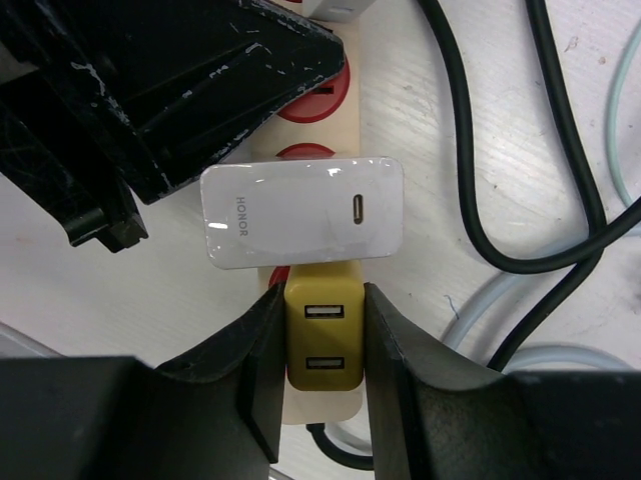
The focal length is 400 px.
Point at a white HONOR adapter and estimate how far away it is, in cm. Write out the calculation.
Pixel: (290, 212)
Edges: (204, 218), (401, 206)
Span in the image = sqrt((401 - 204)^2 + (218 - 206)^2) = 197 px
True span ≈ 5.6 cm
Distance = focal length * true span / span in the image = 400 * 5.6 / 197 = 11.4 cm
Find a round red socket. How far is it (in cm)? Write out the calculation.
Pixel: (324, 100)
Edges: (294, 121), (350, 77)
Span in the image = sqrt((350 - 294)^2 + (121 - 77)^2) = 71 px
True span ≈ 2.7 cm
Distance = focal length * true span / span in the image = 400 * 2.7 / 71 = 15.2 cm
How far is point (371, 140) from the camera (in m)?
0.186
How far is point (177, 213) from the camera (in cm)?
20.4
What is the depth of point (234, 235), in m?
0.112
